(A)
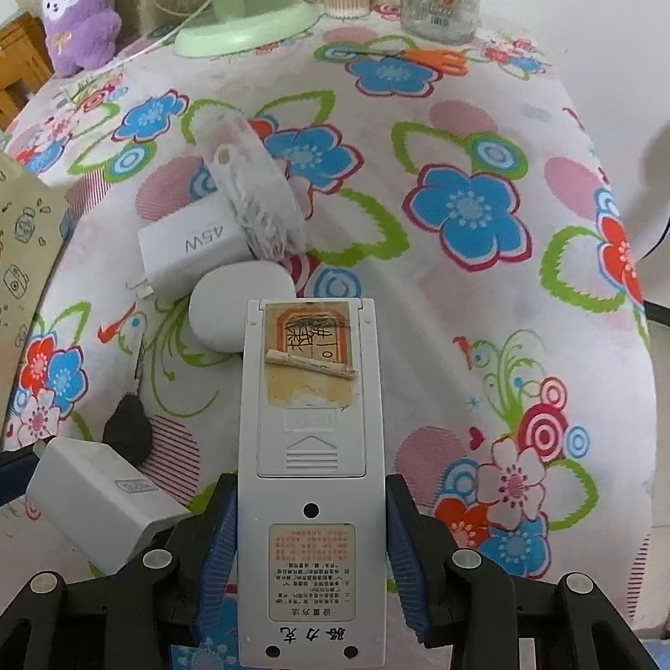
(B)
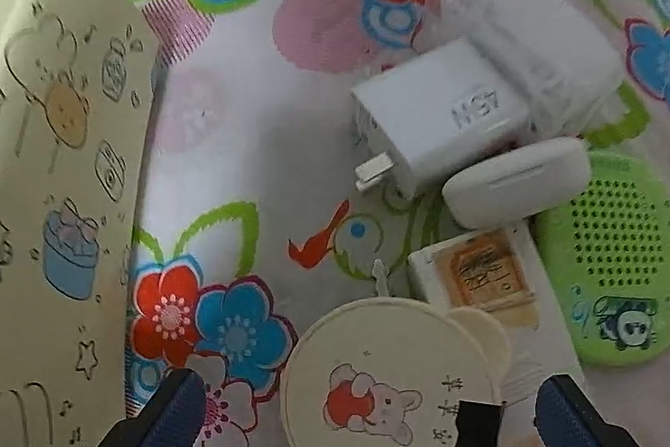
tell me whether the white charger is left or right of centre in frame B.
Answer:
right
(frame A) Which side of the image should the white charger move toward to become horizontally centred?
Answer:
right
